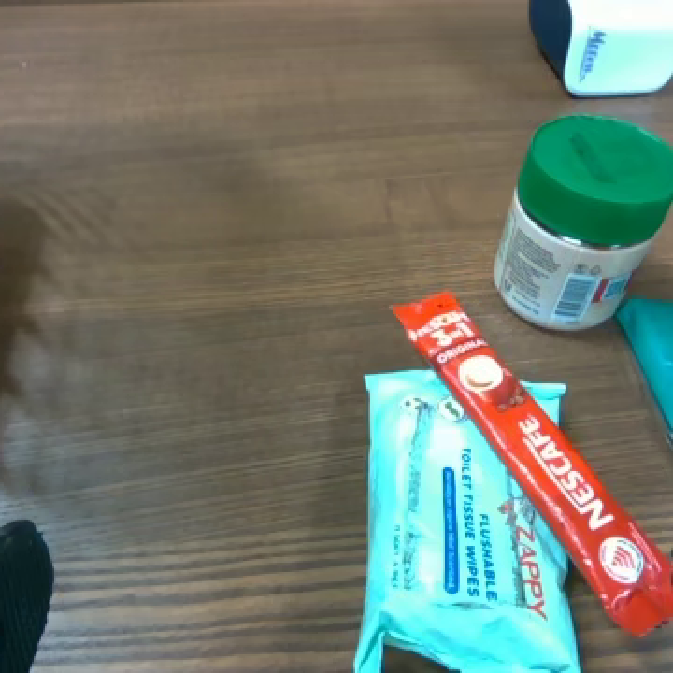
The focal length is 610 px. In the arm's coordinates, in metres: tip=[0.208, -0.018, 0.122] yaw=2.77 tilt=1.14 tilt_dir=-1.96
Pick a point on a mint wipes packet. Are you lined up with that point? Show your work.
Mint wipes packet: pixel (468, 606)
Going straight down, the gripper lands: below the picture
Offset right in the picture ≈ 0.037 m
Offset up in the picture ≈ 0.021 m
Picture right, in the arm's axes = (cos(yaw), sin(yaw)) = (cos(2.77), sin(2.77)) = (-0.932, 0.363)
Picture up, in the arm's axes = (-sin(yaw), cos(yaw)) = (-0.363, -0.932)
Move = offset right × picture right + offset up × picture up = 0.037 × (-0.932, 0.363) + 0.021 × (-0.363, -0.932) = (-0.042, -0.006) m
New position = tip + move = (0.208, -0.018) + (-0.042, -0.006) = (0.166, -0.024) m
Distance to move = √((-0.042)² + (-0.006)²) = 0.042 m
Lined up (within 0.02 m)? 0.042 ≥ 0.02, so no
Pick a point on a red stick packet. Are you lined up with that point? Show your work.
Red stick packet: pixel (621, 561)
Going straight down, the gripper lands: below the picture
Offset right in the picture ≈ 0.089 m
Offset up in the picture ≈ 0.036 m
Picture right, in the arm's axes = (cos(yaw), sin(yaw)) = (cos(2.77), sin(2.77)) = (-0.932, 0.363)
Picture up, in the arm's axes = (-sin(yaw), cos(yaw)) = (-0.363, -0.932)
Move = offset right × picture right + offset up × picture up = 0.089 × (-0.932, 0.363) + 0.036 × (-0.363, -0.932) = (-0.096, -0.001) m
New position = tip + move = (0.208, -0.018) + (-0.096, -0.001) = (0.112, -0.019) m
Distance to move = √((-0.096)² + (-0.001)²) = 0.096 m
Lined up (within 0.02 m)? 0.096 ≥ 0.02, so no
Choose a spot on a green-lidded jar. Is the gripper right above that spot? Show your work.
Green-lidded jar: pixel (601, 171)
Going straight down, the gripper lands: below the picture
Offset right in the picture ≈ 0.101 m
Offset up in the picture ≈ 0.181 m
Picture right, in the arm's axes = (cos(yaw), sin(yaw)) = (cos(2.77), sin(2.77)) = (-0.932, 0.363)
Picture up, in the arm's axes = (-sin(yaw), cos(yaw)) = (-0.363, -0.932)
Move = offset right × picture right + offset up × picture up = 0.101 × (-0.932, 0.363) + 0.181 × (-0.363, -0.932) = (-0.160, -0.132) m
New position = tip + move = (0.208, -0.018) + (-0.160, -0.132) = (0.048, -0.150) m
Distance to move = √((-0.160)² + (-0.132)²) = 0.207 m
Lined up (within 0.02 m)? 0.207 ≥ 0.02, so no
